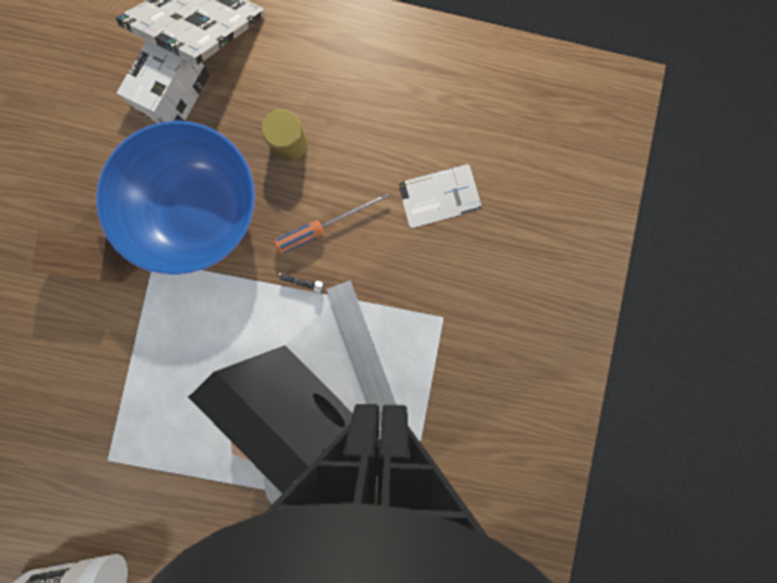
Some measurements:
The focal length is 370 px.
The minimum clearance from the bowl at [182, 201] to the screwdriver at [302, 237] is 3.2 cm.
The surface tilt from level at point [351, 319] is 0 deg.
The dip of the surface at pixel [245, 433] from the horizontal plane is 0 deg.
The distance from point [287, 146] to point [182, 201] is 13.6 cm.
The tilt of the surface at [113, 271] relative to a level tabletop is 90 deg.
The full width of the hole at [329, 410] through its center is 4.3 cm.
